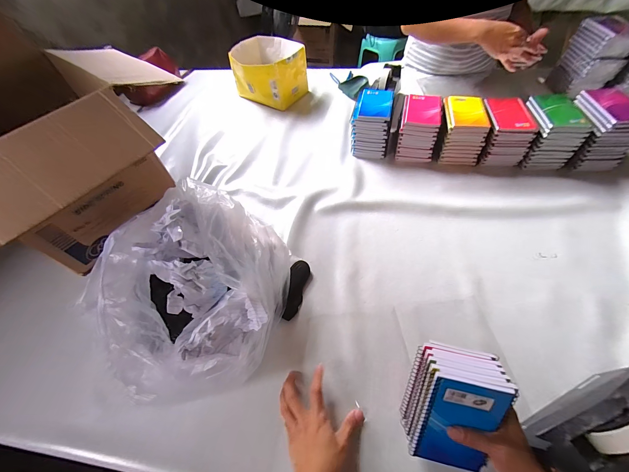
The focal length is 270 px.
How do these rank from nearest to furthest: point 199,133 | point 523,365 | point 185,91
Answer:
point 523,365 → point 199,133 → point 185,91

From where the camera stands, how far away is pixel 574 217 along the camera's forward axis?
592 millimetres

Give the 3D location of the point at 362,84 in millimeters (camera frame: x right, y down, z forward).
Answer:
(161, -511, 911)

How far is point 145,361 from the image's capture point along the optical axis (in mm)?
352

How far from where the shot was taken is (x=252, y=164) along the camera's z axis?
2.534ft

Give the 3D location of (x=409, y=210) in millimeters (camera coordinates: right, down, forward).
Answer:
(223, -60, 639)

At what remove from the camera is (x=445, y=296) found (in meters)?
0.513

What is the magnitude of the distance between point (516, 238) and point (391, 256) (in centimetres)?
26.8

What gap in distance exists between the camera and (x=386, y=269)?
55.9 centimetres

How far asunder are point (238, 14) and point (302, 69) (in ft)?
4.508

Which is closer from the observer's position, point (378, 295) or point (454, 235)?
point (378, 295)

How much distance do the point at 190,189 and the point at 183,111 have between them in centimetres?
65.9

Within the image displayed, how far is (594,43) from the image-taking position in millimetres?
725

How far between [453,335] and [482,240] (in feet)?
0.740

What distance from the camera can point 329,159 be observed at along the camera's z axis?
758 mm

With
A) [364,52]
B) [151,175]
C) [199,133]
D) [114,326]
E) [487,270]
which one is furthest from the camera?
[364,52]

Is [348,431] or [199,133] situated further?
[199,133]

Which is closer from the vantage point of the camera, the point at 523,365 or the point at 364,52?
the point at 523,365

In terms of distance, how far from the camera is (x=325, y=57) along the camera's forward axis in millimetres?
1782

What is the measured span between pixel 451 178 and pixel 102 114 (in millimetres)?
746

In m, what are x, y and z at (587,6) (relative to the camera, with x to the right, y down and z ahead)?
(1.592, -1.337, 1.576)

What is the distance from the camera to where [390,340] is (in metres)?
0.478

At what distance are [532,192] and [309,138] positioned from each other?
0.593m
